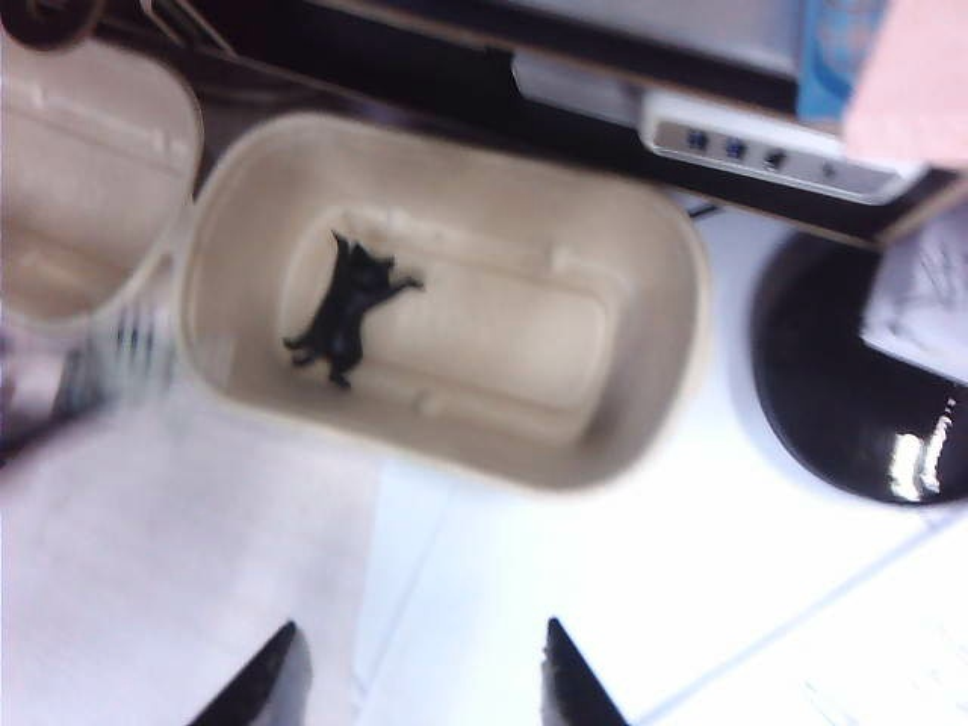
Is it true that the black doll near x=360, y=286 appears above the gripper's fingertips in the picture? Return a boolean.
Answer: True.
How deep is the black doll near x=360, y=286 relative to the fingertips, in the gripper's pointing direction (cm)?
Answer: 18.8 cm.
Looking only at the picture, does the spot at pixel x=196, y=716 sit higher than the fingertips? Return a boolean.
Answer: False.
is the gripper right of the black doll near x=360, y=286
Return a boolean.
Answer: True
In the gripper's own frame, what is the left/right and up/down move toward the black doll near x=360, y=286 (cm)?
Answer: Left by 4.8 cm; down by 3.7 cm.
